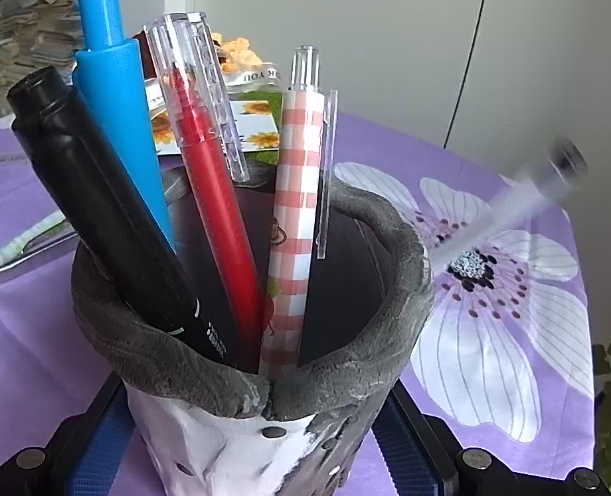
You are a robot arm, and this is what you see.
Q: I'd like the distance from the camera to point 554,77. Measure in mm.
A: 494 mm.
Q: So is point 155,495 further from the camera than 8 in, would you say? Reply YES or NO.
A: NO.
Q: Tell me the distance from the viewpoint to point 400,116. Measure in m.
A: 0.639 m.
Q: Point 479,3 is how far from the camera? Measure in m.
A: 0.490 m.
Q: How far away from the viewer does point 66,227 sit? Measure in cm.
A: 21.7 cm.
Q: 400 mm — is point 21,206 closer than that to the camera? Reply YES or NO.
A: YES.
